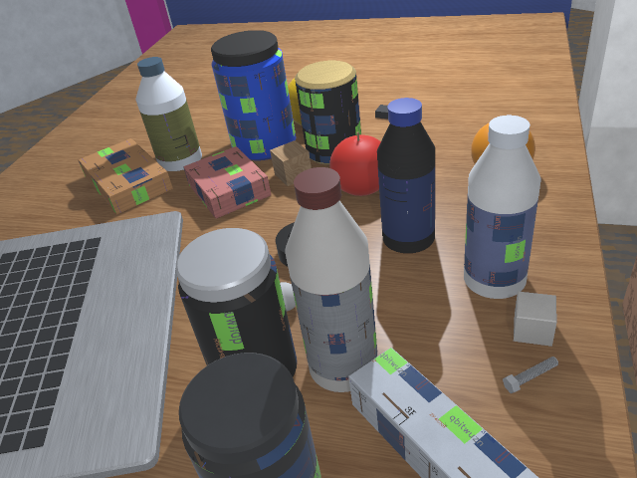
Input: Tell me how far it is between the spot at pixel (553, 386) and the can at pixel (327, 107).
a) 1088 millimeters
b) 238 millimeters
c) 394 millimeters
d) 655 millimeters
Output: c) 394 millimeters
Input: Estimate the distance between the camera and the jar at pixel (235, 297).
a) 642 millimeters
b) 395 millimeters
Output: b) 395 millimeters
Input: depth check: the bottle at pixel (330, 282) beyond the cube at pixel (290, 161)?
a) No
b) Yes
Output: a) No
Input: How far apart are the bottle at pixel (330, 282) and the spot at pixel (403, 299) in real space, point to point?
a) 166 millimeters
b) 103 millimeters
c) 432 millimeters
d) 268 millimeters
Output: a) 166 millimeters
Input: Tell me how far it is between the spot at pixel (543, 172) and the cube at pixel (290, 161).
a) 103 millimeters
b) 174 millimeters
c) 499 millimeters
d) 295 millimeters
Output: d) 295 millimeters
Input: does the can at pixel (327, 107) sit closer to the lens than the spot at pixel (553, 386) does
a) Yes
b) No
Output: b) No
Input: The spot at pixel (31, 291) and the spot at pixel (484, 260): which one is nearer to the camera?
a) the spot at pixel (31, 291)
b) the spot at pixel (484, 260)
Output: b) the spot at pixel (484, 260)
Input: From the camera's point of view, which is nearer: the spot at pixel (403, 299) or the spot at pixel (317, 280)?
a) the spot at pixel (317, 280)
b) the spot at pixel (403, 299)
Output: a) the spot at pixel (317, 280)
